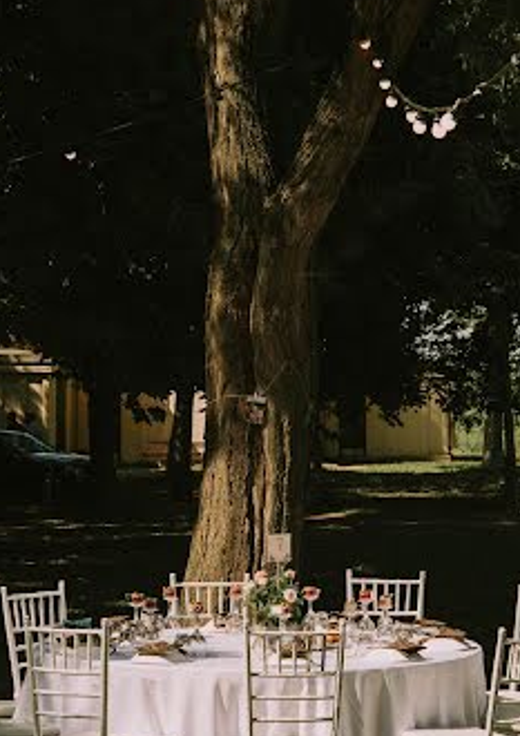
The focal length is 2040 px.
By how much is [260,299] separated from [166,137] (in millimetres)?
5631

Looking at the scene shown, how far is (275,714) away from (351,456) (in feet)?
166

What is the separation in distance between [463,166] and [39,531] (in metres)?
9.96

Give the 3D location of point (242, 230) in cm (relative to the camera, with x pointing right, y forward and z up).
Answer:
(-12, 1381, 93)

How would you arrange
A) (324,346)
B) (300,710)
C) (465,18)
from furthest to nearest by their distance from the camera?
(324,346), (465,18), (300,710)

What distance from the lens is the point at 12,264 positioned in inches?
777

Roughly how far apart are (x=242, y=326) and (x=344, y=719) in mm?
4954

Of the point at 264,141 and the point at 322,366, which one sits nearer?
the point at 264,141

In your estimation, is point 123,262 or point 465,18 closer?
point 465,18

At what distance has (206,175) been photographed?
1889 centimetres

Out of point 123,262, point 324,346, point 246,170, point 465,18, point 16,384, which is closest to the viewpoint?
point 246,170

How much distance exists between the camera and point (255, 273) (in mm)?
13731

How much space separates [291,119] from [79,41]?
2.36m

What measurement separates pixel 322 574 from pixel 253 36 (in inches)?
406

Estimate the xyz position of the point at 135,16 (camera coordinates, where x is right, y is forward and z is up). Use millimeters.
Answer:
(-1132, 18403, 3182)

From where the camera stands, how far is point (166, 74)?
18.7m

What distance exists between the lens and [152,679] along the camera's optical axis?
9306 mm

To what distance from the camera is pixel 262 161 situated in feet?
45.5

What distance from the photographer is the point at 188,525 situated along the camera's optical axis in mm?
30778

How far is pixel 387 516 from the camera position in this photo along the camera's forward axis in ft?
109

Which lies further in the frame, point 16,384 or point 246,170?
point 16,384

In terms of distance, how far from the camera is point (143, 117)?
1871cm

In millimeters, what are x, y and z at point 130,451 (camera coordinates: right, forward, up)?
(-3616, 57131, -2336)
